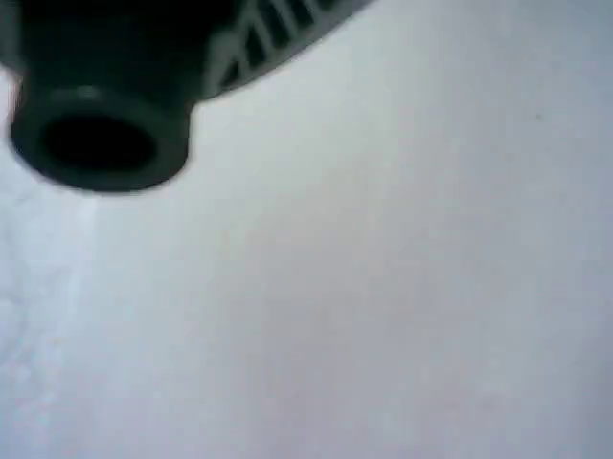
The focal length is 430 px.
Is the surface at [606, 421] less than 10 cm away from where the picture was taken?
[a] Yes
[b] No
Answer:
[b] No
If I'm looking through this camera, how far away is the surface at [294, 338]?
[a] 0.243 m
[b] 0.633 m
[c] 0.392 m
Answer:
[a] 0.243 m
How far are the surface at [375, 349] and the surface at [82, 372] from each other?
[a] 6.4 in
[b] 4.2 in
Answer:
[a] 6.4 in
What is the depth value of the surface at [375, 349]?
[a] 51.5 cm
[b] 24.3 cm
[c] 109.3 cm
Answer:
[b] 24.3 cm
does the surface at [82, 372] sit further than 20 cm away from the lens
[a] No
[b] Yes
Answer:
[b] Yes
